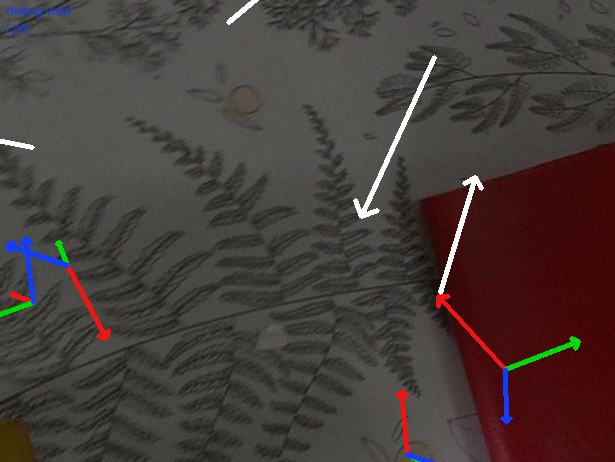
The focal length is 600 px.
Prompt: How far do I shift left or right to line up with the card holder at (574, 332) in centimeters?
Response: 6.4 right

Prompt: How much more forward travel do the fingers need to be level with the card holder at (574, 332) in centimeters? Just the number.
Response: 5.6

